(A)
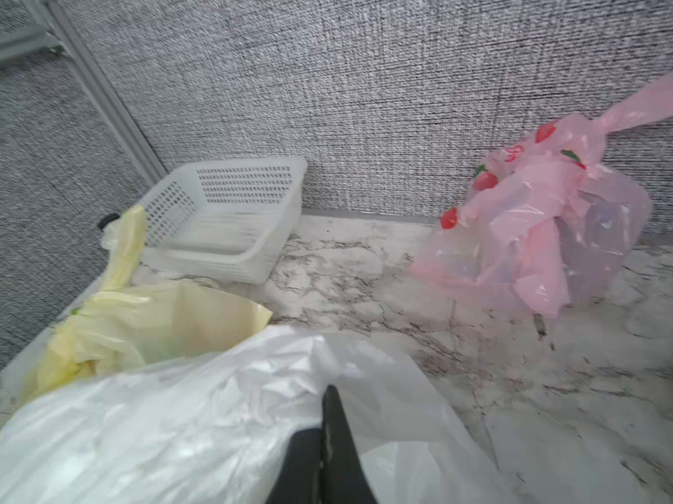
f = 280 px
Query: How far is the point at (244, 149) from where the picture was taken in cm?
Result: 59.6cm
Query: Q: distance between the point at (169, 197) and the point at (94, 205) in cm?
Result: 19.7cm
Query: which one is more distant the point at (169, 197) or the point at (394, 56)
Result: the point at (169, 197)
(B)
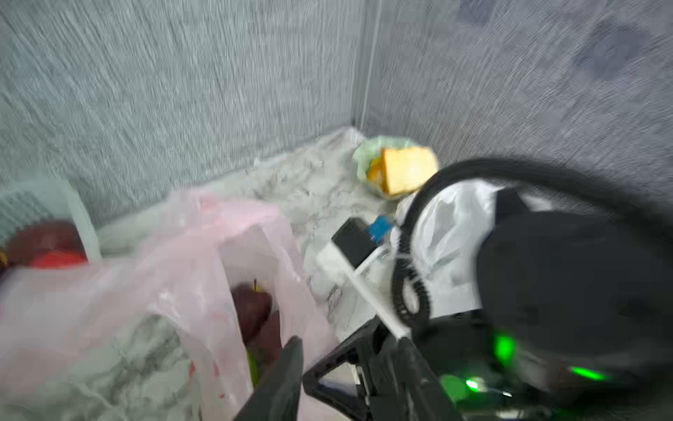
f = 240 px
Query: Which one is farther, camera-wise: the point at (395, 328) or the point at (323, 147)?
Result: the point at (323, 147)
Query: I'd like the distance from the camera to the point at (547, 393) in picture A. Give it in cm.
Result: 32.1cm
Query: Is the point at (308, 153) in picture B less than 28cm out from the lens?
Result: no
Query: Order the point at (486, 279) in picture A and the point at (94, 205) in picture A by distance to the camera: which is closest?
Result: the point at (486, 279) in picture A
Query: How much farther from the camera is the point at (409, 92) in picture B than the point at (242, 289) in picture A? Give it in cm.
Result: 13.1cm
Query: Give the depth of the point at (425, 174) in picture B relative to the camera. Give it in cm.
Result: 54.0cm
